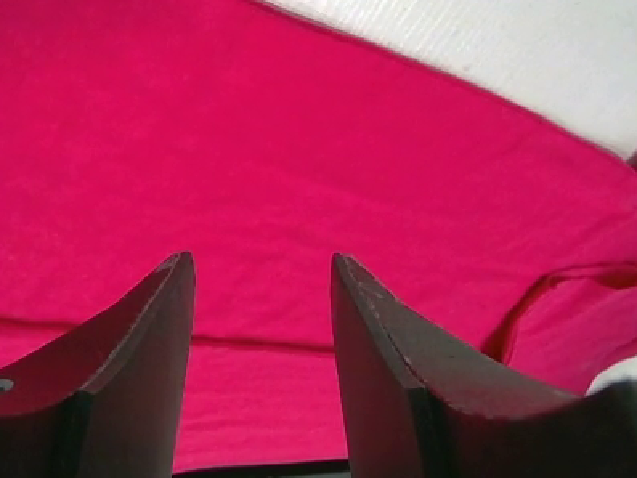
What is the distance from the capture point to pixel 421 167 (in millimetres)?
312

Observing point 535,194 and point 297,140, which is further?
point 535,194

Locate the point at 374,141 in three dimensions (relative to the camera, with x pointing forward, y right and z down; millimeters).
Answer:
(285, 25, -44)

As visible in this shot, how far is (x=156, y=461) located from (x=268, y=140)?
0.175 meters

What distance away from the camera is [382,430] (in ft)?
0.278

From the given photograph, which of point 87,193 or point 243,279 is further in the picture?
point 243,279

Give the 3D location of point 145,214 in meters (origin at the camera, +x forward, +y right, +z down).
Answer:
(0.257, -0.072, -0.010)

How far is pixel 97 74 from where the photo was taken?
0.671 ft

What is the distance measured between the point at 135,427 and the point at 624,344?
23.54 inches

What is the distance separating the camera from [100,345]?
89 mm

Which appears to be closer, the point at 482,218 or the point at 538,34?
the point at 538,34

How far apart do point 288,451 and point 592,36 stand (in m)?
0.334

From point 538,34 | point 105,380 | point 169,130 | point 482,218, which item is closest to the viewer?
point 105,380

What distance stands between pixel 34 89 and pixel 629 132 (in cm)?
32.6

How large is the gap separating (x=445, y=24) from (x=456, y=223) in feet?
0.424

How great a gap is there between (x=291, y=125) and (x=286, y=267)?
8.7 cm

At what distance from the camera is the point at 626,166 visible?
1.267 ft

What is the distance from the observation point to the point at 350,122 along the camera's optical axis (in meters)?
0.271

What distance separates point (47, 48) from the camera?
19.1 centimetres

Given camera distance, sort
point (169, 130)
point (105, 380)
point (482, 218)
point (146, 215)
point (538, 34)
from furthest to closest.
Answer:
point (482, 218) > point (538, 34) > point (146, 215) > point (169, 130) > point (105, 380)

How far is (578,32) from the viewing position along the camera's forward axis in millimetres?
297

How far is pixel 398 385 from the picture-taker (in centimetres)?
7.6

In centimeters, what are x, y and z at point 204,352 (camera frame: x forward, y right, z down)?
(33.6, -6.1, 6.0)
